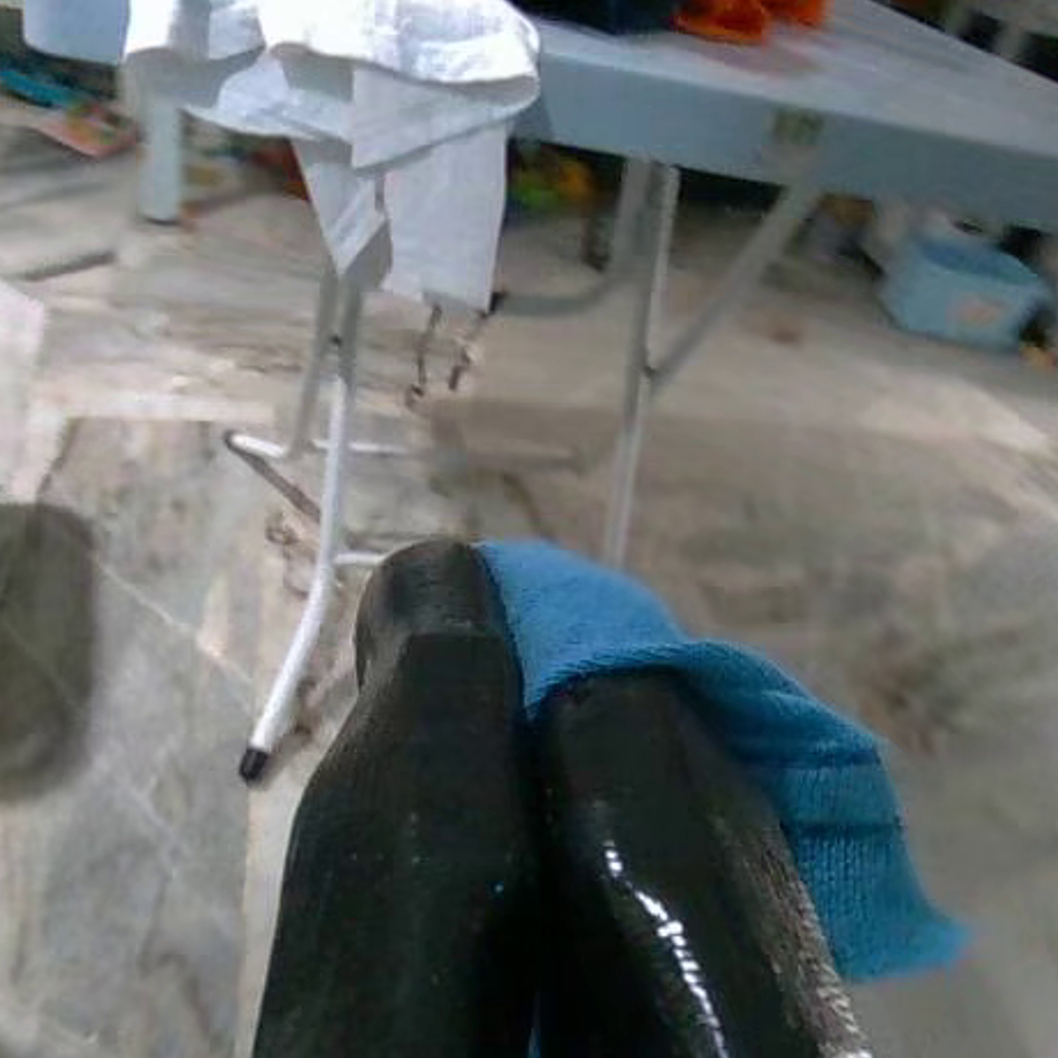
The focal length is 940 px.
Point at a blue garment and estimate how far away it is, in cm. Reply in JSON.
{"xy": [580, 619], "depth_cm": 7.7}
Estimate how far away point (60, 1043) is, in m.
0.74
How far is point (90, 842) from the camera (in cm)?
86.5
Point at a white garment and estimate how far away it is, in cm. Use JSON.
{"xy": [396, 95], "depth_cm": 44.0}
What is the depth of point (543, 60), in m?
0.49
